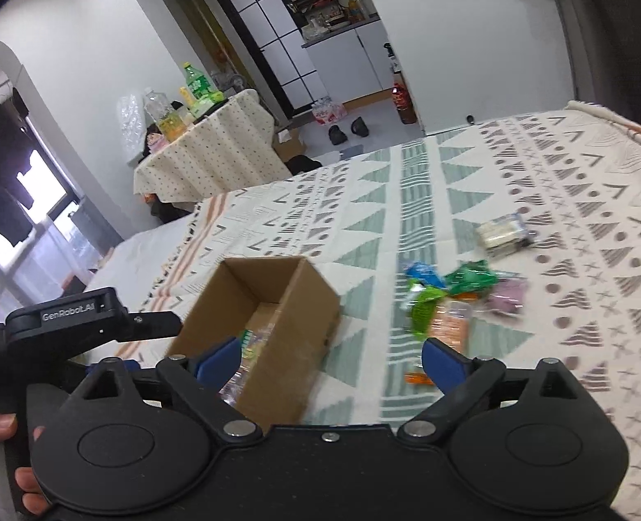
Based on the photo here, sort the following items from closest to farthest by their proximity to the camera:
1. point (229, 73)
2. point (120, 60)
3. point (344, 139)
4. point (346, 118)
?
point (120, 60)
point (344, 139)
point (346, 118)
point (229, 73)

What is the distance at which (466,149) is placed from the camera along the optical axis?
1.730 feet

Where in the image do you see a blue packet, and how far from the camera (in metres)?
(420,271), 0.335 metres

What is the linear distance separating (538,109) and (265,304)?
5.565 ft

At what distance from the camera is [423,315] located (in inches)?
11.72

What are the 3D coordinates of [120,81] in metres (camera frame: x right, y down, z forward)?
(-1.331, -1.176, 1.435)

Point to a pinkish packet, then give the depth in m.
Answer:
[506, 297], 0.265 m

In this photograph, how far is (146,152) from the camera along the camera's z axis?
153.3 cm

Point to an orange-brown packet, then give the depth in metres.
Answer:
[451,324], 0.274 metres

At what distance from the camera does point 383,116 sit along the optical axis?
2.176 metres

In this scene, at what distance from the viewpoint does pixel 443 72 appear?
1.246 m

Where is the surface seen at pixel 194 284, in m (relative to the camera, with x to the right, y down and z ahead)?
(-0.284, 0.054, 0.651)

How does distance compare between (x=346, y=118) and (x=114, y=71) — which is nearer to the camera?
(x=114, y=71)

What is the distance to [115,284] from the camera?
951 mm

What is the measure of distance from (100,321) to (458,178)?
528 mm

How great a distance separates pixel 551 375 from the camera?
0.067 m

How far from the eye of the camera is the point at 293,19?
2.473 m

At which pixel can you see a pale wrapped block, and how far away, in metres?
(502,231), 0.327 metres

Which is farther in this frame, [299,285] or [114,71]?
[114,71]

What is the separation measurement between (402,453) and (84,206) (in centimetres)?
258.4

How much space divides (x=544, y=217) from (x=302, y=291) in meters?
0.335
